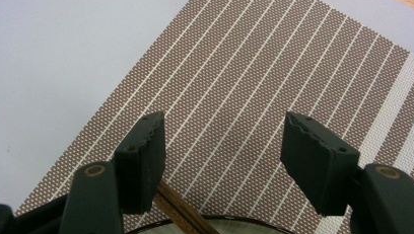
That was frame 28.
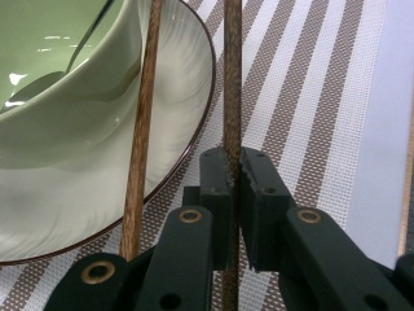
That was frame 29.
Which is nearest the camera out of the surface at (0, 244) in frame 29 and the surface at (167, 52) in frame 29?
surface at (0, 244) in frame 29

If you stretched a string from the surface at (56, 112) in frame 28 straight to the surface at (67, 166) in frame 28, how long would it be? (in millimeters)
35

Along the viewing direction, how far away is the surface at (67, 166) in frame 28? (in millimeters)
132

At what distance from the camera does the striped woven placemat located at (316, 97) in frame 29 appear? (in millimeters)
164

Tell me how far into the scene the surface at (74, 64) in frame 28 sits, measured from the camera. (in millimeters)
145

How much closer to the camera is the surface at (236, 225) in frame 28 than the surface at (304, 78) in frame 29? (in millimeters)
70

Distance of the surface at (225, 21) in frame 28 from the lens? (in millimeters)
155

